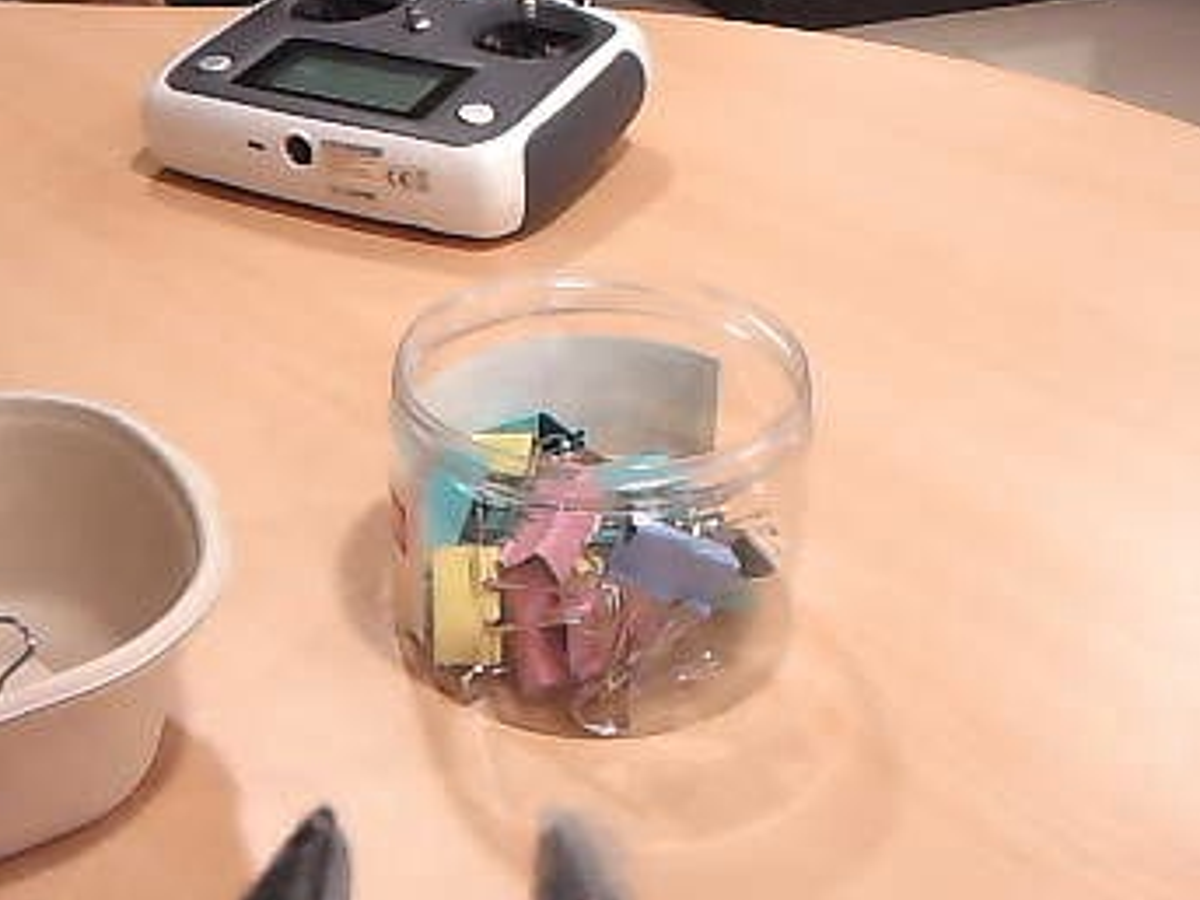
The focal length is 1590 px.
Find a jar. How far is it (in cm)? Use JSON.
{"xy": [523, 600], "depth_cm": 34.4}
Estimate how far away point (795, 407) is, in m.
0.35
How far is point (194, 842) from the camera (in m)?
0.32
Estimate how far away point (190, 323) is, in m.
0.52
